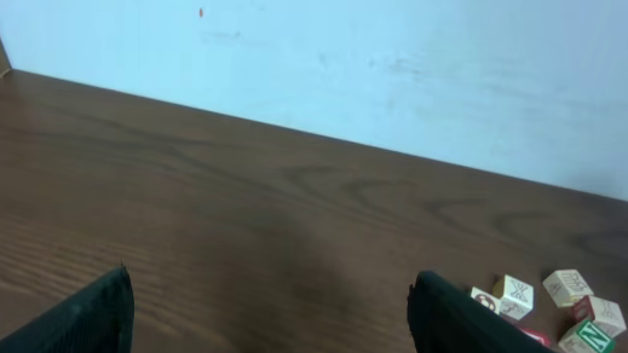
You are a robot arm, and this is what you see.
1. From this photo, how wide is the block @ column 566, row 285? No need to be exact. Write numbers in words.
Thirty-nine millimetres.
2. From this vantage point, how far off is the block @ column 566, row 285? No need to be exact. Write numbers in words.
Four hundred thirty-nine millimetres.
